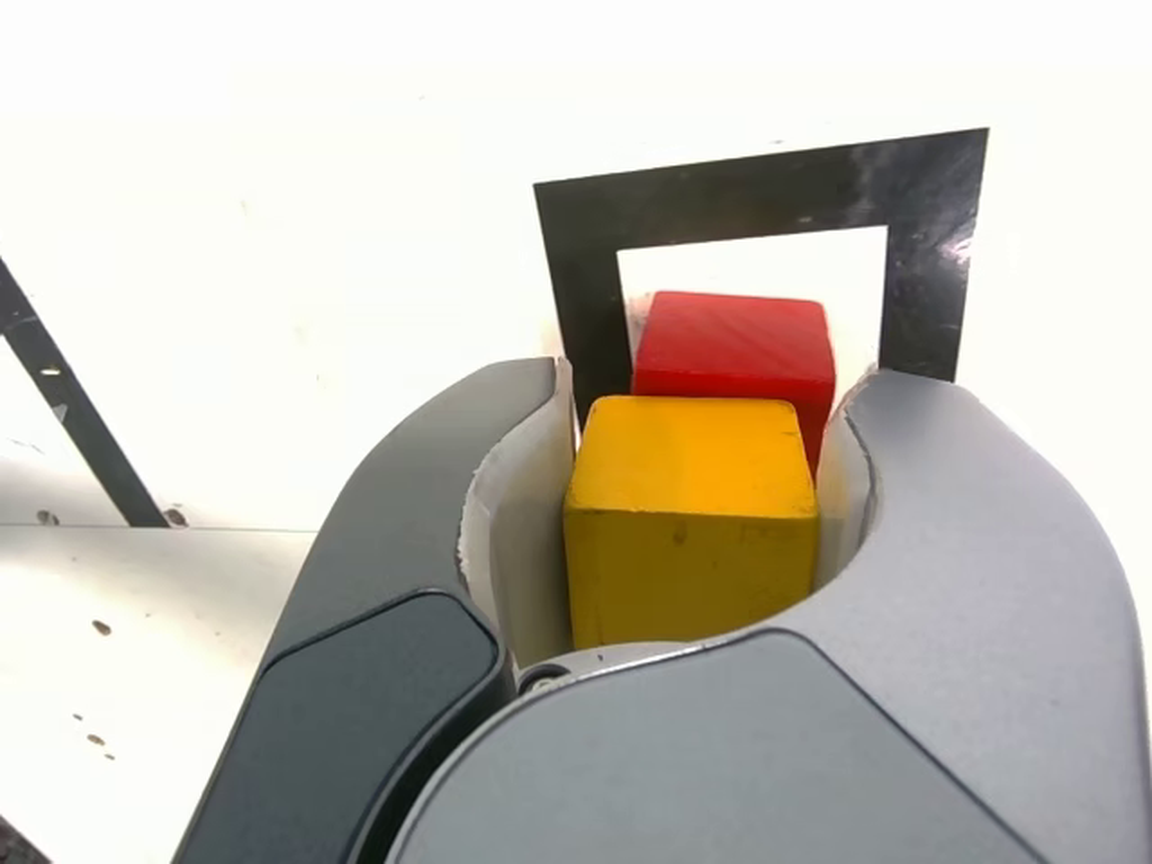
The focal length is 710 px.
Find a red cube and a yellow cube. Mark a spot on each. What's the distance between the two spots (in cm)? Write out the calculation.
Red cube: pixel (726, 346), depth ≈ 14.7 cm
Yellow cube: pixel (690, 504), depth ≈ 10.7 cm
Offset across the image ≈ 3.2 cm
Depth offset = 14.7 - 10.7 = 4.0 cm
Distance = √(offset across the image² + depth offset²) = √(3.2² + 4.0²) = 5.1 cm
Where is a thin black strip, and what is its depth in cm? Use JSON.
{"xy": [29, 341], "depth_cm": 23.0}
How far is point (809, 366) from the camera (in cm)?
13.8
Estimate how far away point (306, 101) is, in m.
0.17
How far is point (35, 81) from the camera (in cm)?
17.8
